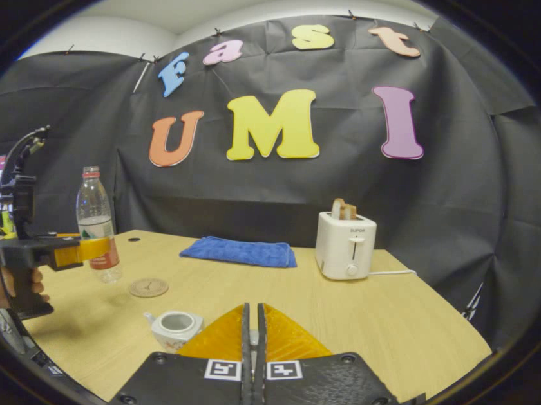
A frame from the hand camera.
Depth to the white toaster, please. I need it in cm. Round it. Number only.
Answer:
43
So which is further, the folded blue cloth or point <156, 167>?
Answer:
point <156, 167>
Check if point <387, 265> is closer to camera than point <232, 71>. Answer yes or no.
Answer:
Yes
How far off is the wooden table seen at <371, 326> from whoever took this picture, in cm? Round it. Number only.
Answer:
25
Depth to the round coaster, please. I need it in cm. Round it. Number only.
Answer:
35
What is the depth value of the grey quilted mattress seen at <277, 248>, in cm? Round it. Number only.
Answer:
Not in frame
